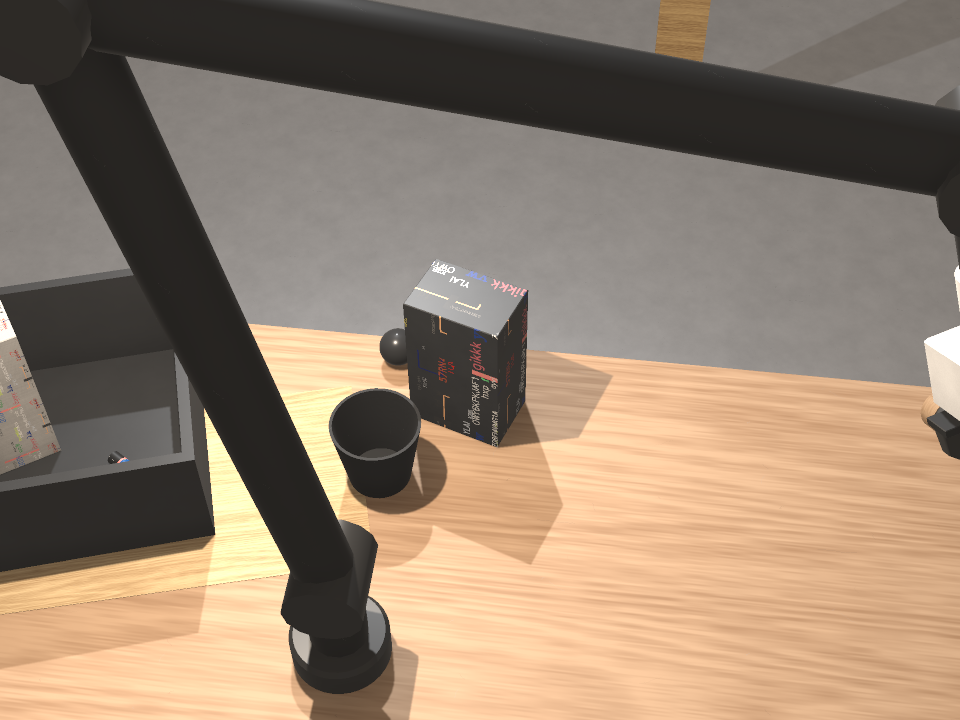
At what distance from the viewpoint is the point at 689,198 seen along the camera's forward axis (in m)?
2.874

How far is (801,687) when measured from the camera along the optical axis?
1191 mm

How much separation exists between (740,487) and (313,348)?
477 mm

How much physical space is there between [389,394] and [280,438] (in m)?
0.356

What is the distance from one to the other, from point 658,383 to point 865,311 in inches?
53.45

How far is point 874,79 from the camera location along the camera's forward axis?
10.305 feet

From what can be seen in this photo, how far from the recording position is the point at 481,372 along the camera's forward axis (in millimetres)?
1293

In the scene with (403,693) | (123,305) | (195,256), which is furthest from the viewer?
(123,305)

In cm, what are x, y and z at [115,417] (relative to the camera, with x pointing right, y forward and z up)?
(-37.7, 139.6, -6.0)

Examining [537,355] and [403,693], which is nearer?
[403,693]

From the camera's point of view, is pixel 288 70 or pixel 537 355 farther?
pixel 537 355

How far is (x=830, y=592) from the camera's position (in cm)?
125.4

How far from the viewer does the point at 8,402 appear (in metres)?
1.288

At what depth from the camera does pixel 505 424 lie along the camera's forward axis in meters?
1.369

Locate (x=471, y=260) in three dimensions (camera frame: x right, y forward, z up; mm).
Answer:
(-17, 2755, 203)

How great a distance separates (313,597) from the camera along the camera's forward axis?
1.082 m

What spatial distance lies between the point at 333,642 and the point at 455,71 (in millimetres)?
592

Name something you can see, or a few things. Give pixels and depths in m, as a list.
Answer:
- ball (394, 347): 1.415 m
